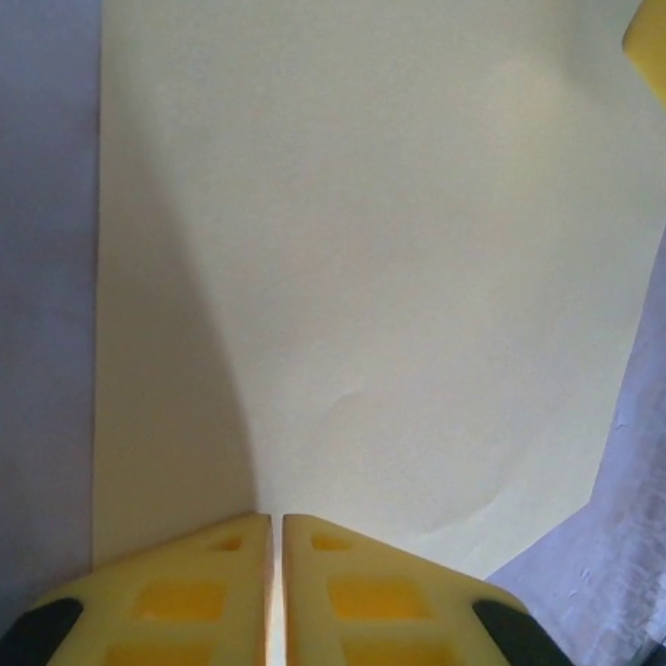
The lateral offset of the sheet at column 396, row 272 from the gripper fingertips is 2.1cm right.
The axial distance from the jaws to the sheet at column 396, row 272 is 2.4cm.
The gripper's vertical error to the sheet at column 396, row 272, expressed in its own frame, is 3.8cm up.
